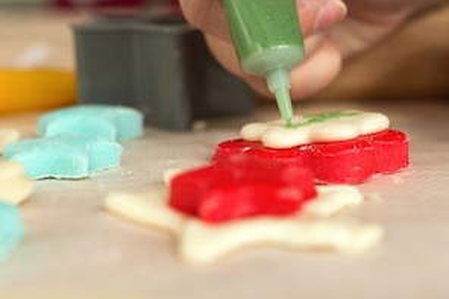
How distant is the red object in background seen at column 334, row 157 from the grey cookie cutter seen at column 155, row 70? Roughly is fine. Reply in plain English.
In the real scene, the grey cookie cutter seen at column 155, row 70 and the red object in background seen at column 334, row 157 are separated by 11 cm, point to point.

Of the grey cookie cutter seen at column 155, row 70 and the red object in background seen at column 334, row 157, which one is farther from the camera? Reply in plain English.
Checking the red object in background seen at column 334, row 157 against the grey cookie cutter seen at column 155, row 70, the farther from the camera turns out to be the grey cookie cutter.

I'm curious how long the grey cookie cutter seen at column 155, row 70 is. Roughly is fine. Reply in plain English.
Based on the photo, the length of the grey cookie cutter seen at column 155, row 70 is estimated at 6 cm.

